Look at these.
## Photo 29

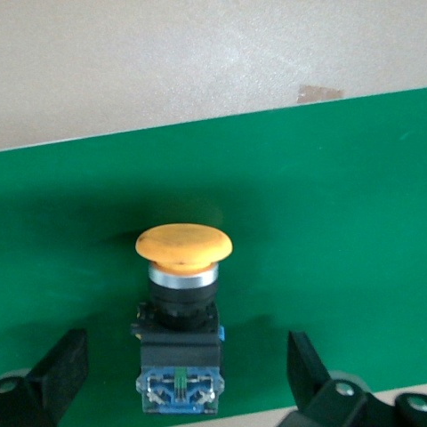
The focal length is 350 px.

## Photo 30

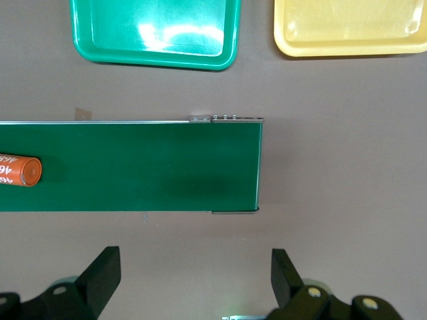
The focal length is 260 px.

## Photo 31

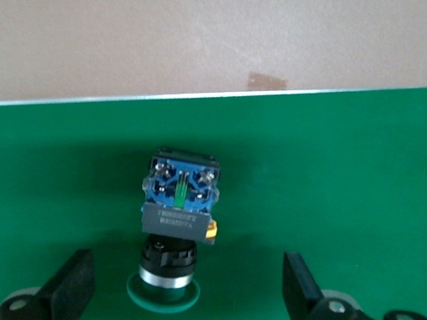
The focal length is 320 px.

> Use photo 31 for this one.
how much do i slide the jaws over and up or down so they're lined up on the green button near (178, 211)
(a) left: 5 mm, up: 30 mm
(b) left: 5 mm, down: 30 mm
(a)
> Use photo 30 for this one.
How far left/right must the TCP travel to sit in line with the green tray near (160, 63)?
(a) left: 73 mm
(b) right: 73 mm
(a)
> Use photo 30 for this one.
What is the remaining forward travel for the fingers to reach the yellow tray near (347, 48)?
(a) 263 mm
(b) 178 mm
(a)
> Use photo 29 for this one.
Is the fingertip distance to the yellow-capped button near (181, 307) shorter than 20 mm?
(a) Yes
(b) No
(b)
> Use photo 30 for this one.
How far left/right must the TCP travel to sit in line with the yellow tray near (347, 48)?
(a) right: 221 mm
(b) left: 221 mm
(a)
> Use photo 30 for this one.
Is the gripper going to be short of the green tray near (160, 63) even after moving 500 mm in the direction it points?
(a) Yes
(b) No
(b)
